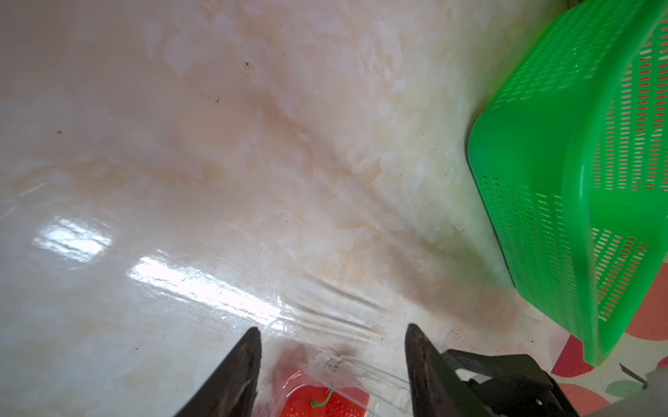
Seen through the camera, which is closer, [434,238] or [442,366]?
[442,366]

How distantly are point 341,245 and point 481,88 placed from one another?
7.64 inches

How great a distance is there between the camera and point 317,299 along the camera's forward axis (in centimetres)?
18.7

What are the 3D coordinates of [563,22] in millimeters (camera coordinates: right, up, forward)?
(220, 162, 220)

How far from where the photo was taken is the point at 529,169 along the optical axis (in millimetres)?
176

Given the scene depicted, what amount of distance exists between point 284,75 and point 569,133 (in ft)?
0.589

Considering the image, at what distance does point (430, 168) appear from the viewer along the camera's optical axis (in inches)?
8.43

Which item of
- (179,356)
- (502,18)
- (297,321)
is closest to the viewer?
(179,356)

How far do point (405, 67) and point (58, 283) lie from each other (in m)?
0.241

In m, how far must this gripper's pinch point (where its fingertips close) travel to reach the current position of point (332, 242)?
0.090

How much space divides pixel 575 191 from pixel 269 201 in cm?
19.7

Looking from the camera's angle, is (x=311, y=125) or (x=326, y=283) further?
(x=326, y=283)

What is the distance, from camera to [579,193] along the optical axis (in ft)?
0.484

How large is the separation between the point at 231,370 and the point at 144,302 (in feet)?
0.317

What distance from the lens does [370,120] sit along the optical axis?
0.173 metres

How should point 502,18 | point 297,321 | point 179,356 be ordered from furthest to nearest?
point 502,18 > point 297,321 > point 179,356

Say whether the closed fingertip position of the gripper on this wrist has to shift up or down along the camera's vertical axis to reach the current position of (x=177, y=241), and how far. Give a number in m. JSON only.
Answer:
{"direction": "up", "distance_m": 0.031}

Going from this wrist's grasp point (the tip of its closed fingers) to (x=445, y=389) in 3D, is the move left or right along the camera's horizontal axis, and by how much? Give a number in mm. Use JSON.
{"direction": "right", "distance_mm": 31}

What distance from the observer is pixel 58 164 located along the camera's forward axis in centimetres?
10.5

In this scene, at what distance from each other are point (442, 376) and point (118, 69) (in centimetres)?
17.1

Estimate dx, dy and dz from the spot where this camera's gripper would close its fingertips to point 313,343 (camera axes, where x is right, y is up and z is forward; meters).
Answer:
(-0.014, -0.058, 0.100)

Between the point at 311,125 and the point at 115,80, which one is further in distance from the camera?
the point at 311,125

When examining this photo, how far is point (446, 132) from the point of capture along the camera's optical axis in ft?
0.699

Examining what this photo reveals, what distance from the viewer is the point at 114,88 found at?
10.8 centimetres

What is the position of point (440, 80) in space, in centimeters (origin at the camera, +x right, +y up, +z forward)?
(9.3, 9.9, 19.7)

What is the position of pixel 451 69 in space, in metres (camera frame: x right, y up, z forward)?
(0.104, 0.109, 0.199)

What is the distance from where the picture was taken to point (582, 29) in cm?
18.9
